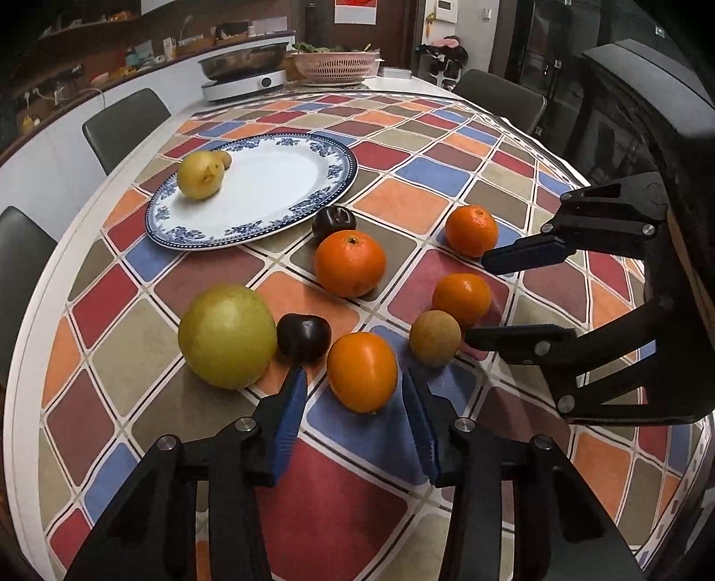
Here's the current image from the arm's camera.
In a swap of the yellow round fruit at (x=227, y=330) and the smooth orange fruit at (x=361, y=364), is the yellow round fruit at (x=227, y=330)'s trip across the image toward the left or right?
right
Of the yellow round fruit at (x=227, y=330) and the smooth orange fruit at (x=361, y=364), how many sit further right in the photo than the smooth orange fruit at (x=361, y=364): none or one?
none
